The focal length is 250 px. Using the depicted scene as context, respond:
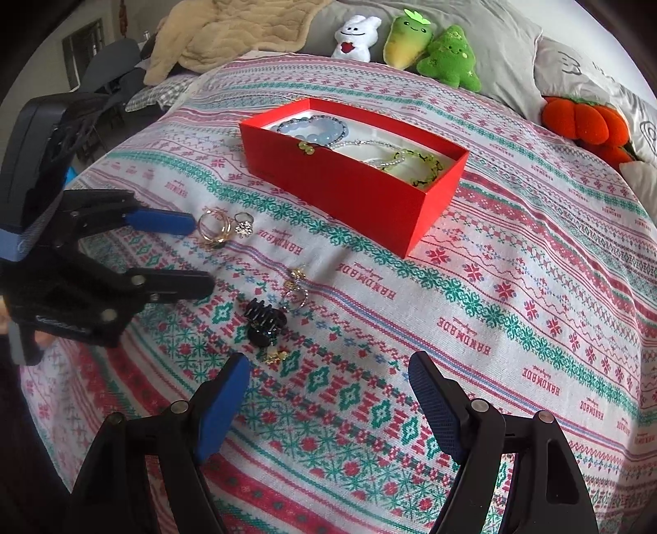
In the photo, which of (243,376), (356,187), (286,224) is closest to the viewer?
(243,376)

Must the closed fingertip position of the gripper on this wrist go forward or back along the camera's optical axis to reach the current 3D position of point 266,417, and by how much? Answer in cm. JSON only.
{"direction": "back", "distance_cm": 2.4}

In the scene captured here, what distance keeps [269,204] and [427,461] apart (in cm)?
20.5

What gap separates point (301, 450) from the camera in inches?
3.73

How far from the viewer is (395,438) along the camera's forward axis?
0.10m

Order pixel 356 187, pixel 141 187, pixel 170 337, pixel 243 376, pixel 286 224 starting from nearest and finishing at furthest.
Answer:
pixel 243 376 < pixel 170 337 < pixel 356 187 < pixel 286 224 < pixel 141 187

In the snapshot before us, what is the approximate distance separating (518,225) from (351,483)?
0.777ft

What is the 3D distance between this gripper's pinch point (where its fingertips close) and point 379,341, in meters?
0.03

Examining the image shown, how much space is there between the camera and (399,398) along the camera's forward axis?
0.12 meters

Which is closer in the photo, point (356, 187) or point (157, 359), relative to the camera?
point (157, 359)

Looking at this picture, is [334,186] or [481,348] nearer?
[481,348]

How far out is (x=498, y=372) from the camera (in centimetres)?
12.2

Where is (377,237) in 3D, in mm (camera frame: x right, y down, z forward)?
(33, -36, 171)

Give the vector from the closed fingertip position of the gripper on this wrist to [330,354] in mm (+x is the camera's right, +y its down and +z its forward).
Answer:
(-1, -2, 3)

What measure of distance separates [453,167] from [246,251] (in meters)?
0.15

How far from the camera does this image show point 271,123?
20.3 centimetres

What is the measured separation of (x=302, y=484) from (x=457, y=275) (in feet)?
0.50

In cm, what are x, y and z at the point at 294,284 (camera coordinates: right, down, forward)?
(-2.2, -0.3, 15.8)

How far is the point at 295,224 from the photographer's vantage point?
0.18 metres

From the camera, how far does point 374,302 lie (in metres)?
0.15

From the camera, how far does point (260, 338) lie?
0.14 m

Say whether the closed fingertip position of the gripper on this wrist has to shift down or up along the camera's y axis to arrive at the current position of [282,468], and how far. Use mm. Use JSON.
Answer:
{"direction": "down", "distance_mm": 43}

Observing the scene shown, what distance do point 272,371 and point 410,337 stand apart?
3.08 inches

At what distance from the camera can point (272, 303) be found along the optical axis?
0.15 metres

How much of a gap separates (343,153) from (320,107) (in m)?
0.09

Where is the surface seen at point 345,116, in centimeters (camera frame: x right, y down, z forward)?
(1.5, -16.9, 20.7)
